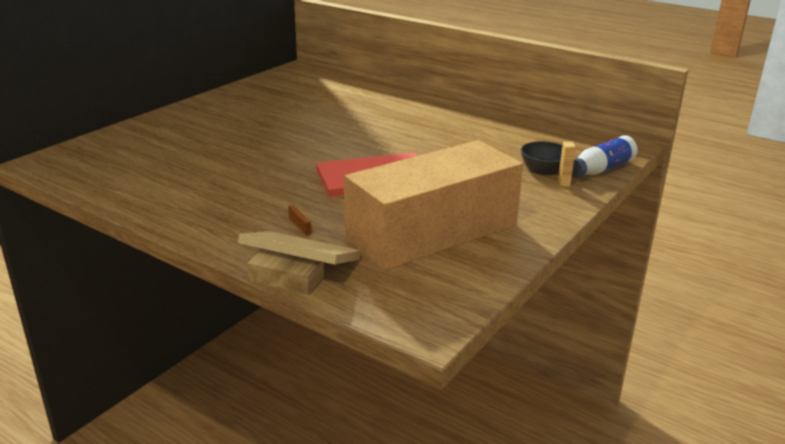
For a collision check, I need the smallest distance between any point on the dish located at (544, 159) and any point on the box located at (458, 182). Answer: 13.4 cm
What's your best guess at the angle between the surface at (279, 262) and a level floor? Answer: 0°
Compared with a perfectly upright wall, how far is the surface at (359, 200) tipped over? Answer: 0°
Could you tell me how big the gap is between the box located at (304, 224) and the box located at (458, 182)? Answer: 4.9 cm
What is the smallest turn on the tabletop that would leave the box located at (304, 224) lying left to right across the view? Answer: 60°
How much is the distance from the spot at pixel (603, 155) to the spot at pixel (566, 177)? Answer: 7.9 cm
